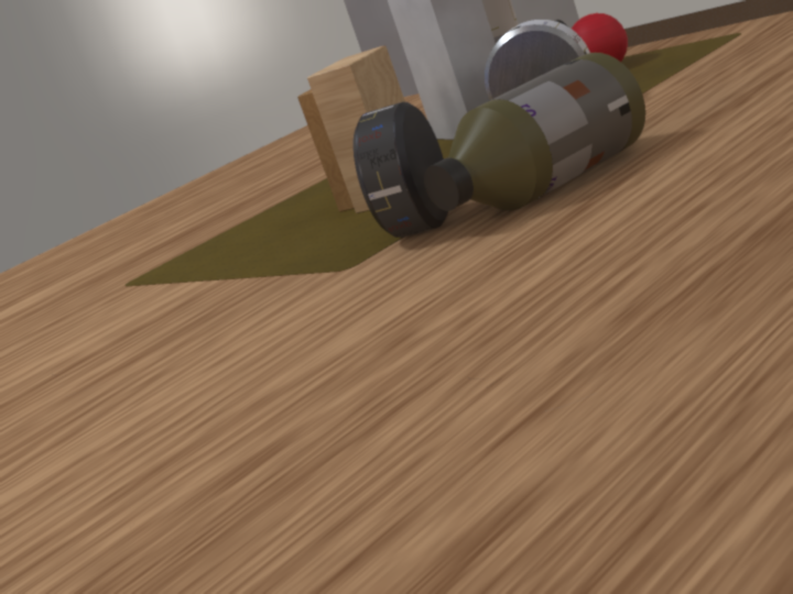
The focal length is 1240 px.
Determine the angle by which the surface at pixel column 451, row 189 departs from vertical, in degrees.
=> 1°
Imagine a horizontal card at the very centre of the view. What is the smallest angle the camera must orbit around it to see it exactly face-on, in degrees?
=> 74°
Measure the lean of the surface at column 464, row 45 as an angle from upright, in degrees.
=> 0°
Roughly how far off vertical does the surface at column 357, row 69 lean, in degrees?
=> 0°
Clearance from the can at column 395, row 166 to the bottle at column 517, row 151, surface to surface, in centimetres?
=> 0.7 cm
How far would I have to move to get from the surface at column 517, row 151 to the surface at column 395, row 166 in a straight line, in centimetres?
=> 7.6 cm
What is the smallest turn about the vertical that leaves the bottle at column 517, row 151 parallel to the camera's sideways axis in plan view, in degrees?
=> 40°
